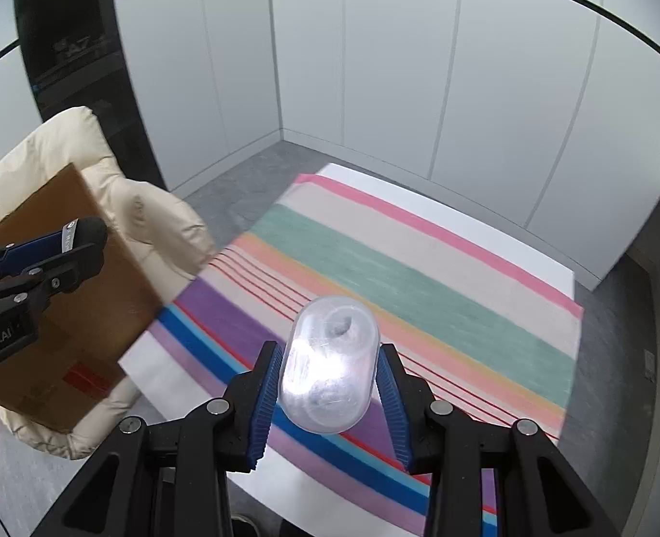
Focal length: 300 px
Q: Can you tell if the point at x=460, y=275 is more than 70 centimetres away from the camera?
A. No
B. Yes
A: A
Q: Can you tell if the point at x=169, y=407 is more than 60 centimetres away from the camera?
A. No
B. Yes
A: A
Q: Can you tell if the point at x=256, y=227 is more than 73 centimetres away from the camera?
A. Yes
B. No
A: B
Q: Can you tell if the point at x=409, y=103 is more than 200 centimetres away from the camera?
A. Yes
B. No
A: B
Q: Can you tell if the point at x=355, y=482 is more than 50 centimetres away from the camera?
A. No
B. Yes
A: A
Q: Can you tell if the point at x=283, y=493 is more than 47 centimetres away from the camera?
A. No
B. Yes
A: A
